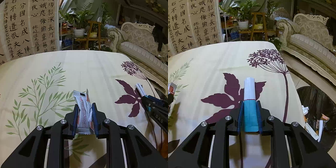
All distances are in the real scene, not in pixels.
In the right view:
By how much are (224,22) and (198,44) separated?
544 mm

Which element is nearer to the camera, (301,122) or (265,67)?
(301,122)

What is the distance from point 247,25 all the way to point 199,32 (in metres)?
0.63

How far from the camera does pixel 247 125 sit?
0.10 metres

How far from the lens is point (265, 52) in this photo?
0.24 meters

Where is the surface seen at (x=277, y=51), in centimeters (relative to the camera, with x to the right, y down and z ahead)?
(8.8, -11.1, 25.1)

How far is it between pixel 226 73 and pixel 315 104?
0.35 meters

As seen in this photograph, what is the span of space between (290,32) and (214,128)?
1.55 metres

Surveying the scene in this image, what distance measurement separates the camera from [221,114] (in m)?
0.12

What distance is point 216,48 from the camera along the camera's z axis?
27.5 cm

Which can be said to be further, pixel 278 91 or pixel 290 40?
pixel 290 40

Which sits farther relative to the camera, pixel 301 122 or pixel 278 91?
pixel 278 91

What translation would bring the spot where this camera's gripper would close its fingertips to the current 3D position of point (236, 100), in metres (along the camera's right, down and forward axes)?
(-0.026, -0.006, 0.008)

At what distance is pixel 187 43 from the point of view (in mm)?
570

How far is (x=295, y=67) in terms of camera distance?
119.8cm

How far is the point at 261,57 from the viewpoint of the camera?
0.732ft

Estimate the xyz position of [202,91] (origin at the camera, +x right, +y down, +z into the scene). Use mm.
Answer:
(-105, 17, 147)

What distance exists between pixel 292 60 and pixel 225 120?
1.58 meters

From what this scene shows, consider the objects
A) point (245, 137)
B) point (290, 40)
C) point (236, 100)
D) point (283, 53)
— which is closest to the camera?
point (245, 137)

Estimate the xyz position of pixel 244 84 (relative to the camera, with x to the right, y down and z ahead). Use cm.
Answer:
(-1.3, 0.1, 14.8)

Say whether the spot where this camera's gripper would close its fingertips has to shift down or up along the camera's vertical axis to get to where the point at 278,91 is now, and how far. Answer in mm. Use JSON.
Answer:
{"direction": "up", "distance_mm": 21}

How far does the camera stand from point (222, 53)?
244 mm

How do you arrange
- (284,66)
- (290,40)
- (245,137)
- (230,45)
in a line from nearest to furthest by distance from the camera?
(245,137), (284,66), (230,45), (290,40)

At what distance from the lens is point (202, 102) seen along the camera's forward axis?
0.428 ft

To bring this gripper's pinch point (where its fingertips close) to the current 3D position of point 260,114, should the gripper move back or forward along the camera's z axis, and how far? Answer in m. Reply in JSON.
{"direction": "back", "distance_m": 0.042}

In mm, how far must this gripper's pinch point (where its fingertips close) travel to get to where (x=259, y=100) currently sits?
19

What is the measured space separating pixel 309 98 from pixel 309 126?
0.11 metres
